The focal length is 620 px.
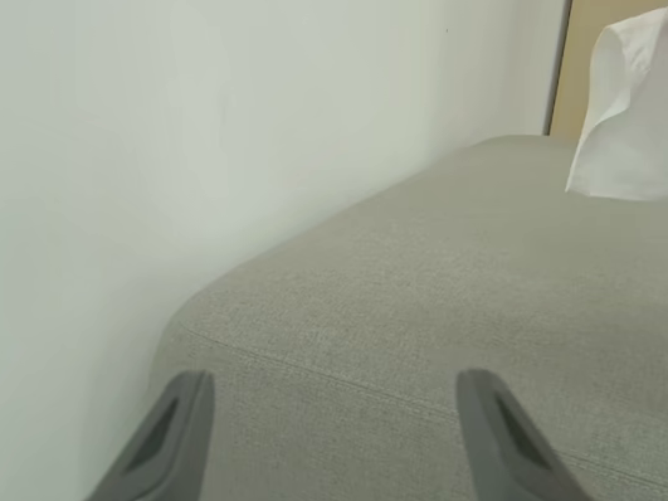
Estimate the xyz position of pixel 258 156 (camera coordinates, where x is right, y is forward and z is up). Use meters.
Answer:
(-0.090, 0.746, 0.109)

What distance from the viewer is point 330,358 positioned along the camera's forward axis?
0.476 m

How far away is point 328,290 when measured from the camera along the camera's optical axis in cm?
54.5

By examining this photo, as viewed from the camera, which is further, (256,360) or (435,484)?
(256,360)

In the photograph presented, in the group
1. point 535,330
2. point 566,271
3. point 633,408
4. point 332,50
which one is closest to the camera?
point 633,408

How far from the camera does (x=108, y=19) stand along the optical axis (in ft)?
1.753

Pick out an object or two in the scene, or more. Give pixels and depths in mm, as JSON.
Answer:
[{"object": "large grey woven-fabric seat", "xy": [500, 295], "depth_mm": 523}]

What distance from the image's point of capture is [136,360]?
645 mm

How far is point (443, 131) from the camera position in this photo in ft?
4.001

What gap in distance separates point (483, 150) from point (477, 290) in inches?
23.21

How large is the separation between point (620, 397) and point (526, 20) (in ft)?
4.308

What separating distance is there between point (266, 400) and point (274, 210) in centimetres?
35.4

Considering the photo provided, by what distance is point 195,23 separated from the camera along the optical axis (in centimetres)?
61.7

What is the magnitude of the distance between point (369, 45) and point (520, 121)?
89.4 centimetres

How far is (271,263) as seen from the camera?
62.2 cm

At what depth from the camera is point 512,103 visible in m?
1.572

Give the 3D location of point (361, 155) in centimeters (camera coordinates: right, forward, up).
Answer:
(4.2, 95.7, 14.3)

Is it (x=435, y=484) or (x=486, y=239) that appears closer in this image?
(x=435, y=484)
